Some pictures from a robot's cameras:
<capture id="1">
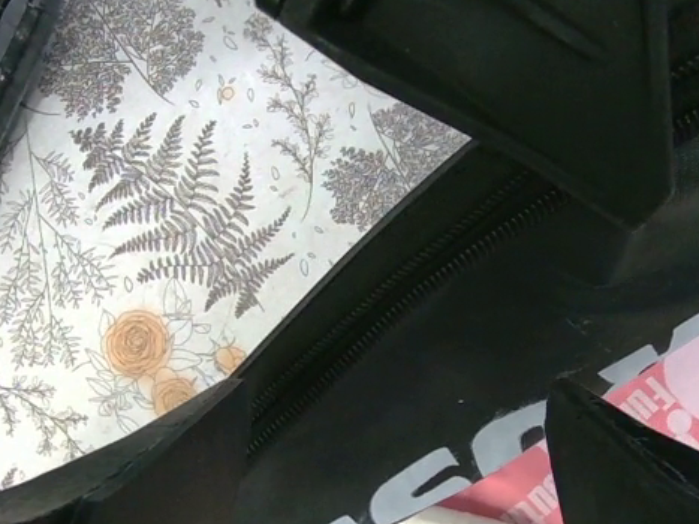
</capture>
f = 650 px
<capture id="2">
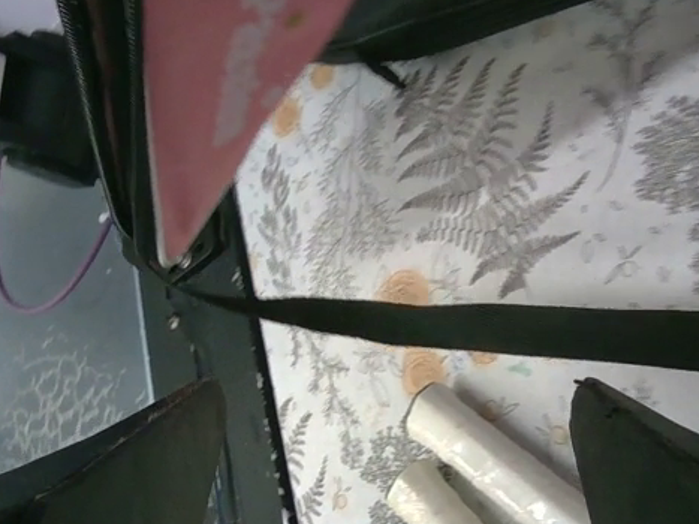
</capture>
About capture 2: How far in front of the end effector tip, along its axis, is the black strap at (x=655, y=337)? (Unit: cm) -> That'd be 8.3 centimetres.
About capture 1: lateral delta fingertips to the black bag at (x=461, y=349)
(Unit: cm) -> 1.7 centimetres right, approximately.
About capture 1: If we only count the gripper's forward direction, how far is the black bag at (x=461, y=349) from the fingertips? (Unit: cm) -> Around 1.7 centimetres forward.
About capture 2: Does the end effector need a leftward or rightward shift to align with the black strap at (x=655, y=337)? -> Right, no doubt.
